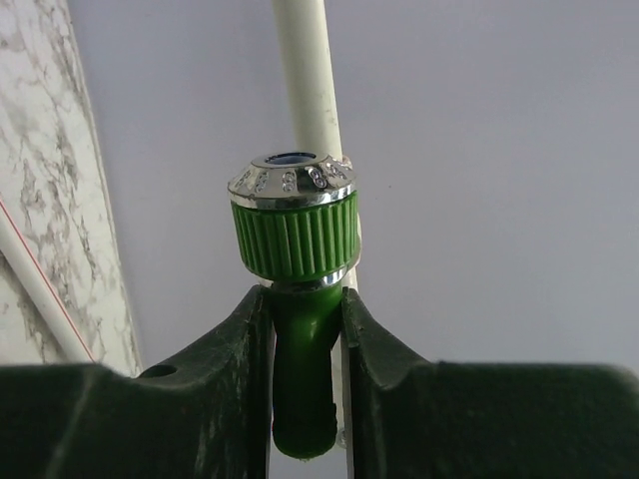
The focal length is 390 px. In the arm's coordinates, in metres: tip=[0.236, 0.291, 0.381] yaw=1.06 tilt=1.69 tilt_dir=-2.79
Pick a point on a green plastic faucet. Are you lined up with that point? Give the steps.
Green plastic faucet: pixel (294, 249)
Spot straight below the gripper: left of the image
Offset right in the image: about -0.018 m, ignoring height (the point only appears right of the landing spot because of the viewpoint)
Offset up in the image: about -0.045 m
Image right, in the arm's axes = (cos(yaw), sin(yaw)) = (cos(1.06), sin(1.06)) = (0.489, 0.872)
Image up, in the arm's axes = (-sin(yaw), cos(yaw)) = (-0.872, 0.489)
Move = offset right * image right + offset up * image up = -0.018 * (0.489, 0.872) + (-0.045) * (-0.872, 0.489) = (0.030, -0.038) m
Target = tip + move = (0.236, 0.291) + (0.030, -0.038) = (0.266, 0.253) m
Distance to move = sqrt(0.030^2 + (-0.038)^2) = 0.048 m
Lined up (within 0.02 m)? 0.048 >= 0.02, so no
